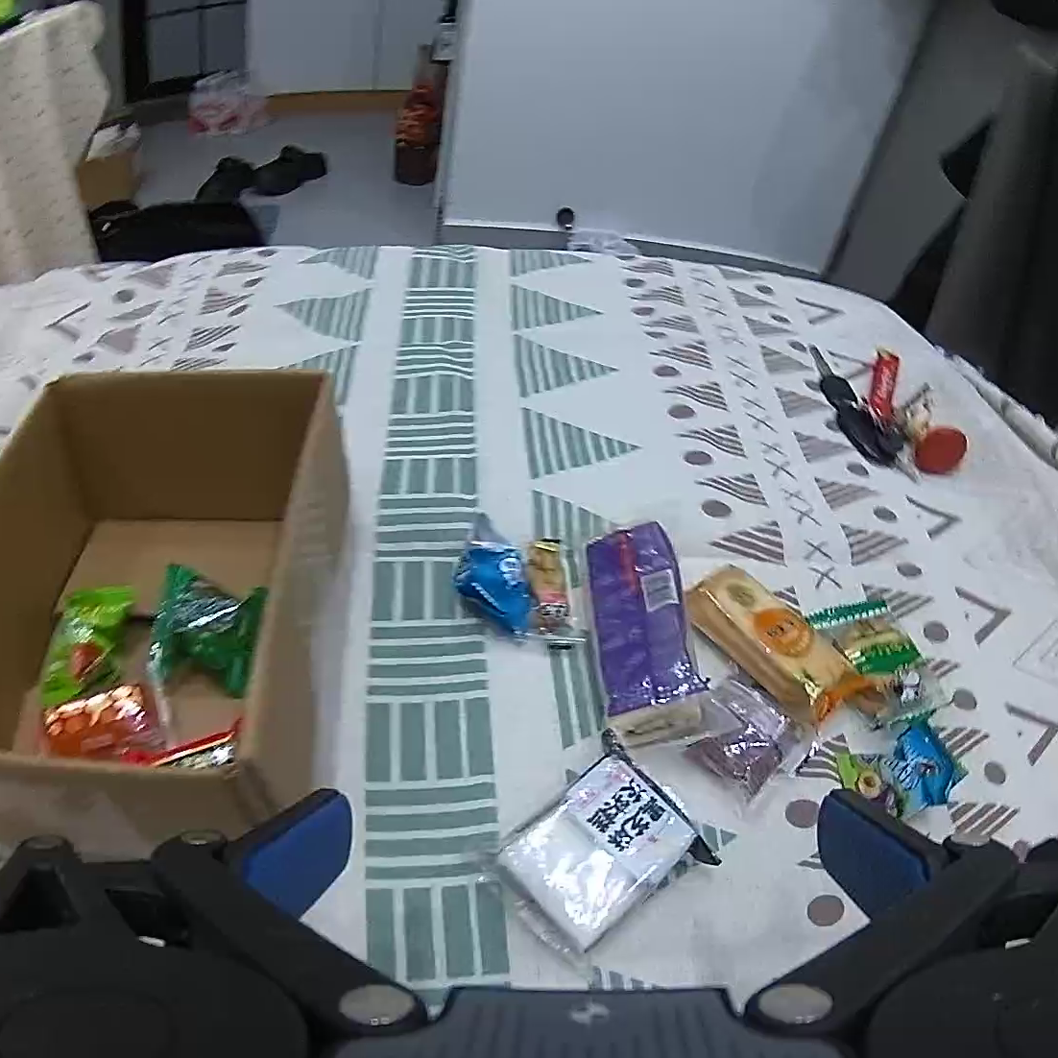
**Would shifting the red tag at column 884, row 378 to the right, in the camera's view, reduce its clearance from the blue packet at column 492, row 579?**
no

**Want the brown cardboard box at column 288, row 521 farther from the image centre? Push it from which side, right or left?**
right

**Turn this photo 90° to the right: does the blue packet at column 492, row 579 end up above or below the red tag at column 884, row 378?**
above

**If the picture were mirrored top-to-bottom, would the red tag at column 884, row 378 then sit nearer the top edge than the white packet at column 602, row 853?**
no

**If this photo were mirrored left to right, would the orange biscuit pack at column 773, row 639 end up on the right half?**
no

